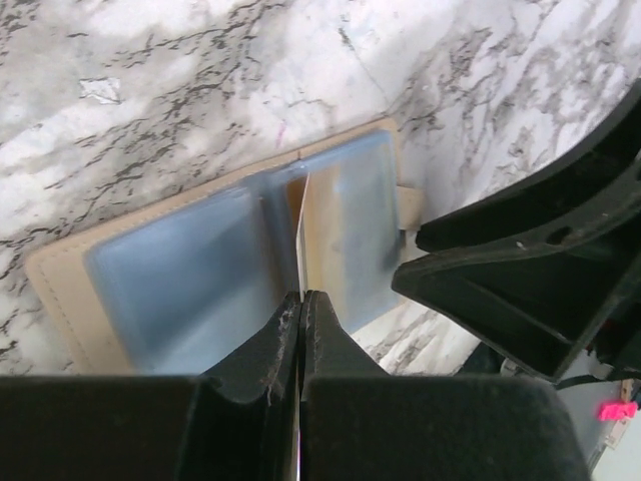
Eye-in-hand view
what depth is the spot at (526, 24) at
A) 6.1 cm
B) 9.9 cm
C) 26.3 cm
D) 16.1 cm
C
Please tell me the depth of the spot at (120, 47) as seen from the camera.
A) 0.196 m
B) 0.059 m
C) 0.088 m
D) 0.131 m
D
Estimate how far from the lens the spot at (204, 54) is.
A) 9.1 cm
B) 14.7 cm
B
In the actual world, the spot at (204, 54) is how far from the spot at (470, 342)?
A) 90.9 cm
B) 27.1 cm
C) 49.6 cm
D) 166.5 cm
B
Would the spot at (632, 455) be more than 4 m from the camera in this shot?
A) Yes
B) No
B
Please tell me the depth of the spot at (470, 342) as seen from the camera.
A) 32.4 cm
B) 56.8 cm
A
